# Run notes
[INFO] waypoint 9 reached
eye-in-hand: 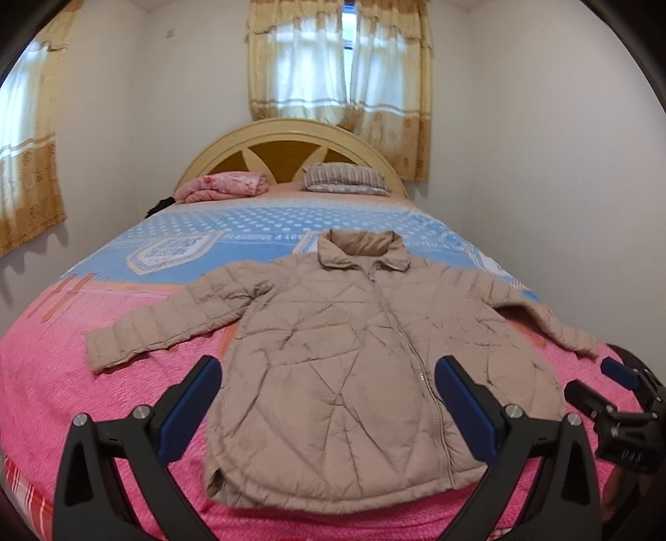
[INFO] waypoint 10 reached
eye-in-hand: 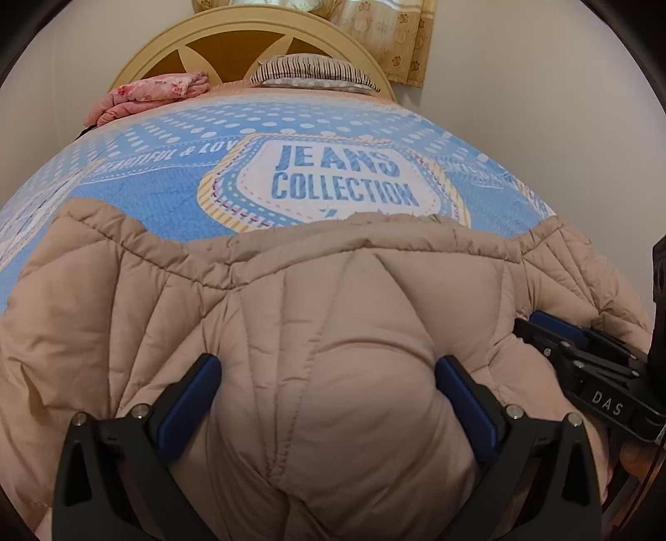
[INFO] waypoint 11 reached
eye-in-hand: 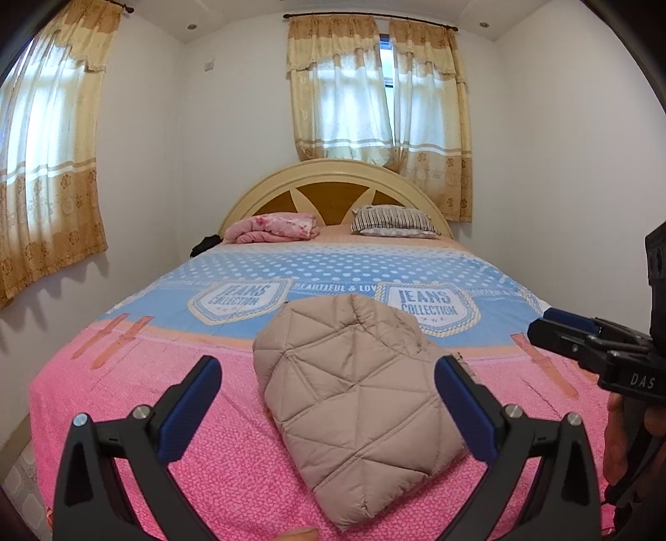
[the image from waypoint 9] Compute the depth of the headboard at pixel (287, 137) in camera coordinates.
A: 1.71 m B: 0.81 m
A: 1.71 m
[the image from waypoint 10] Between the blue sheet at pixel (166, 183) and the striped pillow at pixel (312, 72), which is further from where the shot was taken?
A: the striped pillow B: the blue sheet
A: the striped pillow
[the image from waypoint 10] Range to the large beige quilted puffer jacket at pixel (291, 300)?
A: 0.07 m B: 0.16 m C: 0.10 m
C: 0.10 m
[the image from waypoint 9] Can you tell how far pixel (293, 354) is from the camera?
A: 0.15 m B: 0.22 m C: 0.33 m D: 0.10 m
C: 0.33 m
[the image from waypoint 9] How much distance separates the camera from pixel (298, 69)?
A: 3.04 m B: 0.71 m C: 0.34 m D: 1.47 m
D: 1.47 m
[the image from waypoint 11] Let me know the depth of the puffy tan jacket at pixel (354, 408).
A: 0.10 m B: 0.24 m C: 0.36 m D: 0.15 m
B: 0.24 m
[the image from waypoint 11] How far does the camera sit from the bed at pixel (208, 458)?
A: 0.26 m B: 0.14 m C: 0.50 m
A: 0.26 m
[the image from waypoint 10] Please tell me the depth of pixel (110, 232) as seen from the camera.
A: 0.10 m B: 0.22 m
A: 0.10 m
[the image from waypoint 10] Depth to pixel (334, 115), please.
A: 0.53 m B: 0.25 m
A: 0.53 m
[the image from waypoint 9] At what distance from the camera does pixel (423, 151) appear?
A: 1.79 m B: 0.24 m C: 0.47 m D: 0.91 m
A: 1.79 m
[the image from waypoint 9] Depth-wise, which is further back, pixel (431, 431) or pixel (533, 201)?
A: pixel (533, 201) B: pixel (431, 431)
A: pixel (533, 201)
